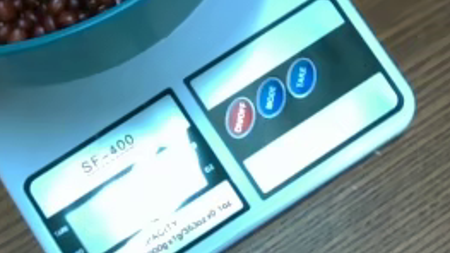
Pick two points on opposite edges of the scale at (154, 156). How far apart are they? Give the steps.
True size ≈ 15.3 cm
Edge pixels: (18, 209), (350, 1)
Apparent size = √((350 - 18)² + (209 - 1)²) = 392 px
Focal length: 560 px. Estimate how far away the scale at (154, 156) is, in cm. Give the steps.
Distance from the camera = focal length × true size / apparent size = 560 × 15.3 / 392 = 21.9 cm
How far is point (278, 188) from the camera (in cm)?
21.1
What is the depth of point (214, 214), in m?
0.210
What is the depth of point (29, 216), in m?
0.210
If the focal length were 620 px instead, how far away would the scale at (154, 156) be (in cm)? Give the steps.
Distance from the camera = focal length × true size / apparent size = 620 × 15.3 / 392 = 24.2 cm
